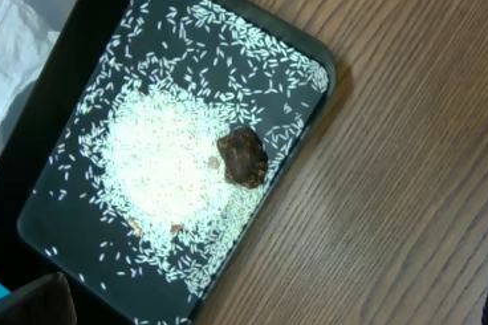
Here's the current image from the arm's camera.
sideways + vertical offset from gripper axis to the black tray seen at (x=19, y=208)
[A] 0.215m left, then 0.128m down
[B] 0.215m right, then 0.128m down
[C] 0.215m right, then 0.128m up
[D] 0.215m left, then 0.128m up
[A] 0.215m left, then 0.128m down
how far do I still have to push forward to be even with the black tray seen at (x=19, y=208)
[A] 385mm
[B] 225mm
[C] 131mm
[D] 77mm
[B] 225mm
